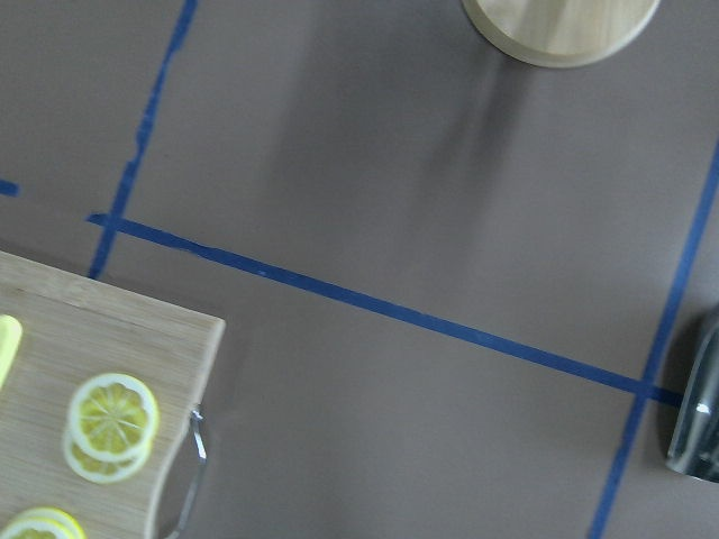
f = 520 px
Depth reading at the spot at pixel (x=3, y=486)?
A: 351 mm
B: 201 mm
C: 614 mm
A
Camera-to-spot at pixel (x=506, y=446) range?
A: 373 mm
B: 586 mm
A
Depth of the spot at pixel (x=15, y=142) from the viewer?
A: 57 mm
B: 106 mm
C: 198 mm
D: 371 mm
D
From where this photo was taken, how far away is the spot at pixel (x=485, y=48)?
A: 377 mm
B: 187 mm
A
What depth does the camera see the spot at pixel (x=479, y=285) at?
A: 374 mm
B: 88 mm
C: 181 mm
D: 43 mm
A
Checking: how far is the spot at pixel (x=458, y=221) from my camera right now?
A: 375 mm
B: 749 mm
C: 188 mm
A
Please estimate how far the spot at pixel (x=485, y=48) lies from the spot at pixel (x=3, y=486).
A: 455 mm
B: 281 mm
A
